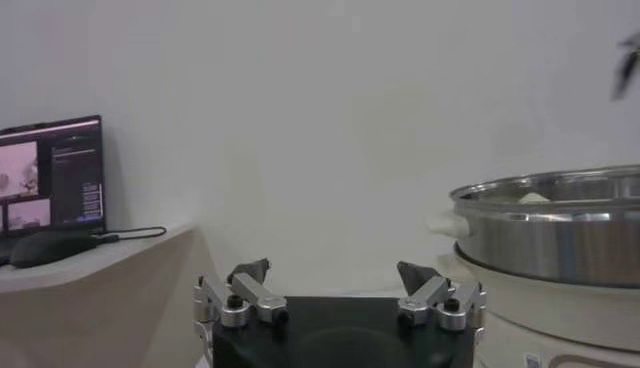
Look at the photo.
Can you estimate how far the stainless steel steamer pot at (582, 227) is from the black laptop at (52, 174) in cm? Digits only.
92.9
